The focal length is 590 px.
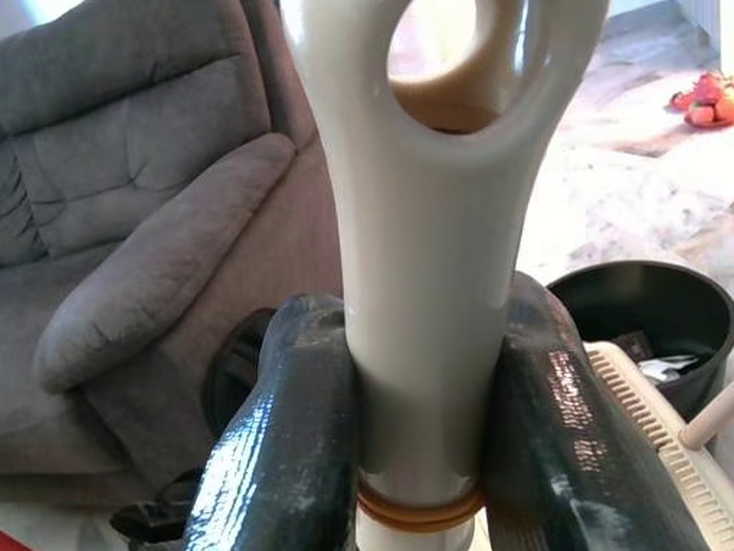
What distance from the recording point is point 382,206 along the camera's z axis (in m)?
0.06

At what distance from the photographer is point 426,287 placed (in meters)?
0.07

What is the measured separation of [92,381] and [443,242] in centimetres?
98.9

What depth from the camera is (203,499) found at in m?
0.06

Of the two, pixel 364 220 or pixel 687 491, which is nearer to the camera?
pixel 364 220

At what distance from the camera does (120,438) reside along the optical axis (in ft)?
3.32

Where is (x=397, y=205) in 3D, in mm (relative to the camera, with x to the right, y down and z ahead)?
(3, -7, 61)

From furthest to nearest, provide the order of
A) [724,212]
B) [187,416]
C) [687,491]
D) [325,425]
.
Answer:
1. [724,212]
2. [187,416]
3. [687,491]
4. [325,425]

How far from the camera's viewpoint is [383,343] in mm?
72

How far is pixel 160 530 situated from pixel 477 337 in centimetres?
105.0

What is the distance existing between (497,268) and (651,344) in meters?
1.03

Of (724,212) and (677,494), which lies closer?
(677,494)

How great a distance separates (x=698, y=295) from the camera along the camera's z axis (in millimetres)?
881

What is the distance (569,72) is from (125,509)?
1156 mm

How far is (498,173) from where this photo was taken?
0.197 ft

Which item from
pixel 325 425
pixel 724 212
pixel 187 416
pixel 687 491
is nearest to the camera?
pixel 325 425

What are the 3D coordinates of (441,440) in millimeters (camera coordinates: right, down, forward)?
(10, 23, 79)

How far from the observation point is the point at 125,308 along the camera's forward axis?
2.799 feet

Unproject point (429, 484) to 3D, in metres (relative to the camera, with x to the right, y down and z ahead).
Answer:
(0.009, 0.030, 0.083)

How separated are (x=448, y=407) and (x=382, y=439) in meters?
0.01

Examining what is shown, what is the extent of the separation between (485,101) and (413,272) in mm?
20

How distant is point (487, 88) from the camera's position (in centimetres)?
6.3

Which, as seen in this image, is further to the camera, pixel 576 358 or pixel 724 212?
pixel 724 212
